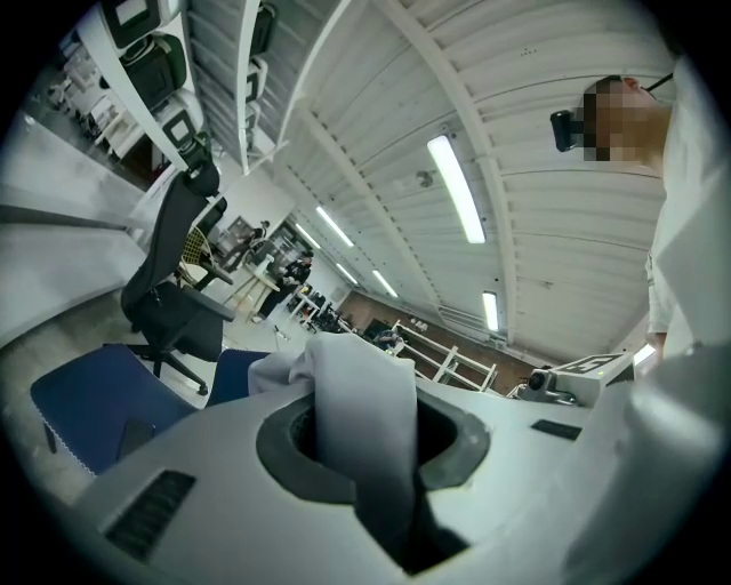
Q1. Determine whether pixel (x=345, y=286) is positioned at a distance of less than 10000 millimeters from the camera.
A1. yes

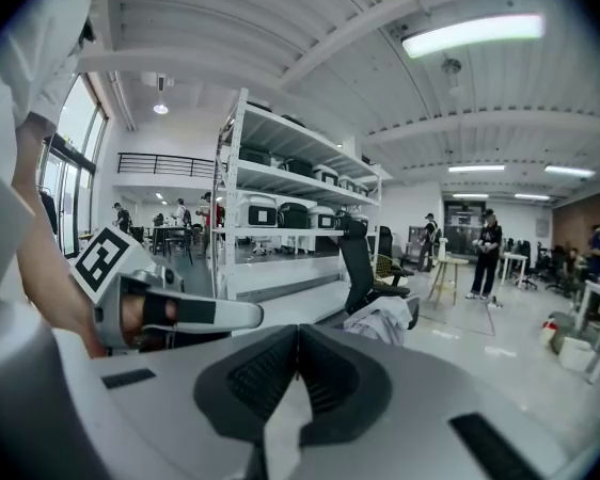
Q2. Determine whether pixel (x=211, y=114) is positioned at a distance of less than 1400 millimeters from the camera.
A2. no

